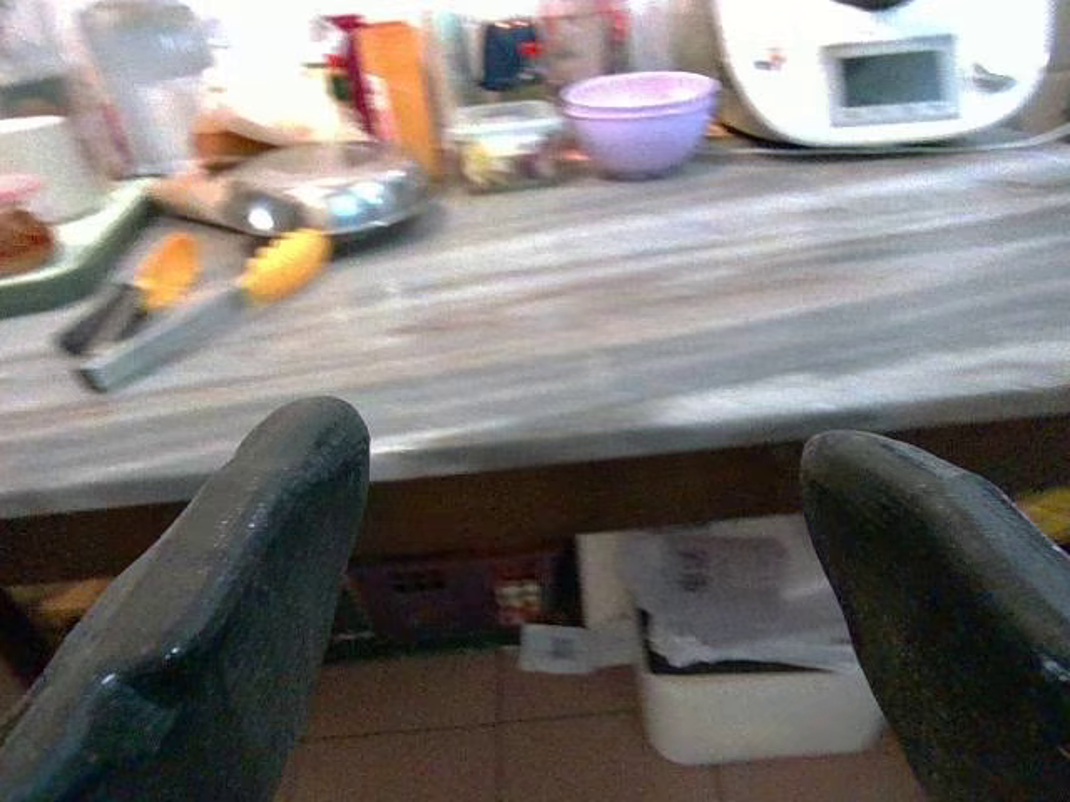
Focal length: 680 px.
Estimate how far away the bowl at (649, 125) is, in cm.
60.4
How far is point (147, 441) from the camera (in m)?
0.317
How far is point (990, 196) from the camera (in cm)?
50.6
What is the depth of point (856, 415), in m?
0.294
